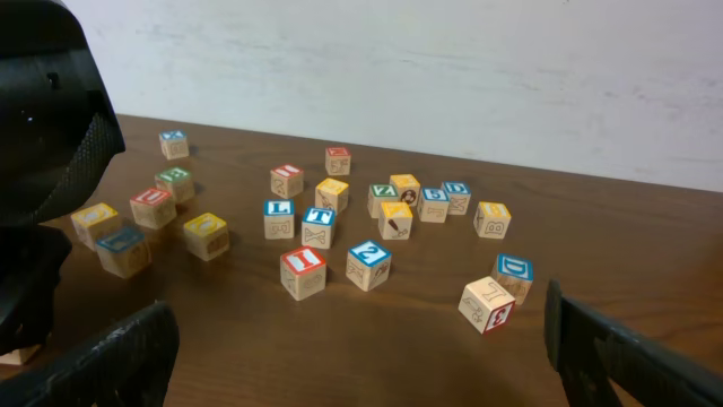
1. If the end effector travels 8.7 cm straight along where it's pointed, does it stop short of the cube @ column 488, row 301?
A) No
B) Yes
B) Yes
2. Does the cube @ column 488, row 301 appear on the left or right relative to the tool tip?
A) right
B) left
A) right
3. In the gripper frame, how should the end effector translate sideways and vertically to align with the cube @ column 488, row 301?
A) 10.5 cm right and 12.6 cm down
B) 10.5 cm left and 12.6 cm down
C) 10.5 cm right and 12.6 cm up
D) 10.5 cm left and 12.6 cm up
A) 10.5 cm right and 12.6 cm down
